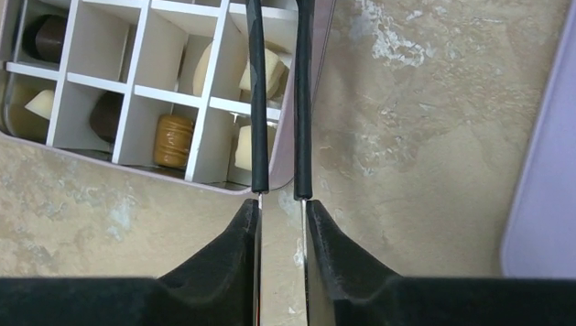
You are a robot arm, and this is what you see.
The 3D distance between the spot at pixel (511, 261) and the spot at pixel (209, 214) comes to 18 centimeters.
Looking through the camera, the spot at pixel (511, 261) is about 21 centimeters away.
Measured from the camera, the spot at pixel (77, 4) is 22 centimeters away.
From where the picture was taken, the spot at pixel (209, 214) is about 26 centimeters away.
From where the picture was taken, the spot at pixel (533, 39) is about 21 centimeters away.
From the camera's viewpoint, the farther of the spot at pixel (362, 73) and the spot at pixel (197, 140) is the spot at pixel (362, 73).
